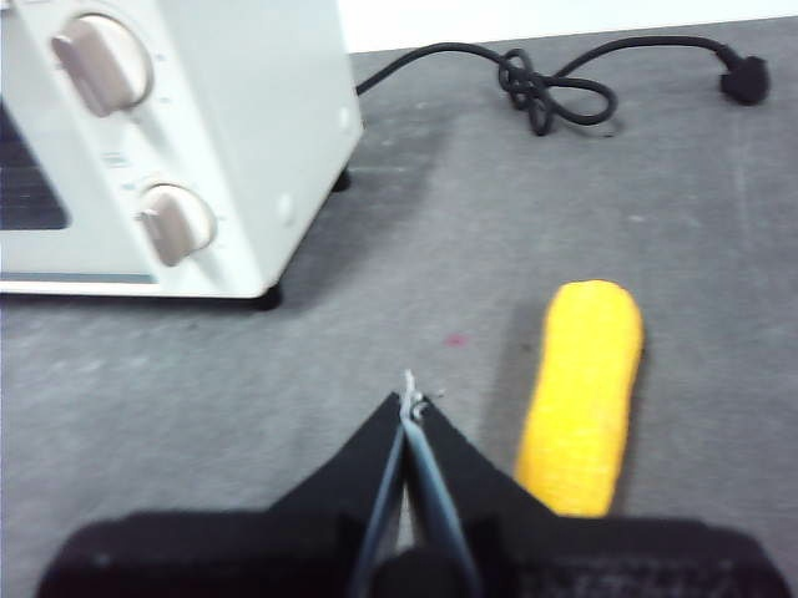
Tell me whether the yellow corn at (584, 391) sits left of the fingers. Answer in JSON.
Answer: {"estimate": false}
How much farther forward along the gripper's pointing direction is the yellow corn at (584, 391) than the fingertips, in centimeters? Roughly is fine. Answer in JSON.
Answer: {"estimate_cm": 8}
